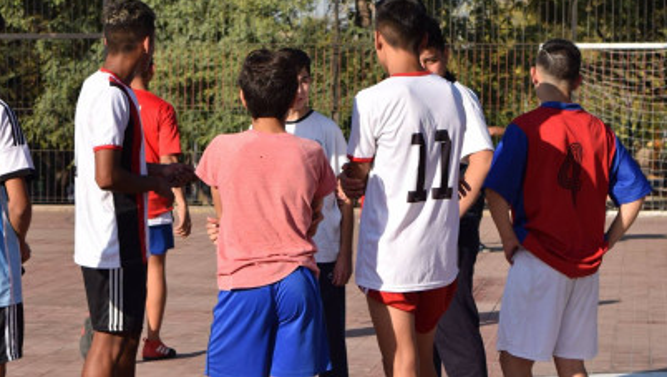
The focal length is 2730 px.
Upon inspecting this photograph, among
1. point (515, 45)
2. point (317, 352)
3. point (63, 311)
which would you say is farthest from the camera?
point (515, 45)

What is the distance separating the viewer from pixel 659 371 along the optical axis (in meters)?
16.0

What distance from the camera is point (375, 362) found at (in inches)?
652

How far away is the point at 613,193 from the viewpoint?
11302mm

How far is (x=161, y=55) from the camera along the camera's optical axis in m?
41.2

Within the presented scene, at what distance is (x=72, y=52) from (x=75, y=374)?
3001 cm

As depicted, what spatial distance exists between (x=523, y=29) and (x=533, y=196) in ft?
99.3

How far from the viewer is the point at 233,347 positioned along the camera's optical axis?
9726 millimetres

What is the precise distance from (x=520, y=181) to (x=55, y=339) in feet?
24.7

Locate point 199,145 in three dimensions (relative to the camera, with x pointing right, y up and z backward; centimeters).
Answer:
(-201, 65, -4112)

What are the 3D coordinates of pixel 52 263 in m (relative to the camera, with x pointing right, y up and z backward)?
(-2.86, -0.76, -27.69)

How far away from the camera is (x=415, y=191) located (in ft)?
33.4

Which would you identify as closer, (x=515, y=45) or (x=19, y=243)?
(x=19, y=243)

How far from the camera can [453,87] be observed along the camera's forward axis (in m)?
10.6

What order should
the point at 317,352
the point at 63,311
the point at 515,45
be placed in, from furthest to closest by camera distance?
the point at 515,45 > the point at 63,311 > the point at 317,352

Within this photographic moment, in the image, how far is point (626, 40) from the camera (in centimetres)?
4287

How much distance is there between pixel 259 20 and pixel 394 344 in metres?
32.5

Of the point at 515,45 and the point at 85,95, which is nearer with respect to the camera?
the point at 85,95

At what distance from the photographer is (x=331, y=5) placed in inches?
1646

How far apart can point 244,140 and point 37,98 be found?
35743 mm

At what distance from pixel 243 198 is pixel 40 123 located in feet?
113

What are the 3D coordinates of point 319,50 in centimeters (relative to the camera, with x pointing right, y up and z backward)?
(-21, 207, -4111)

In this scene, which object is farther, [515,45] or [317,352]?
[515,45]
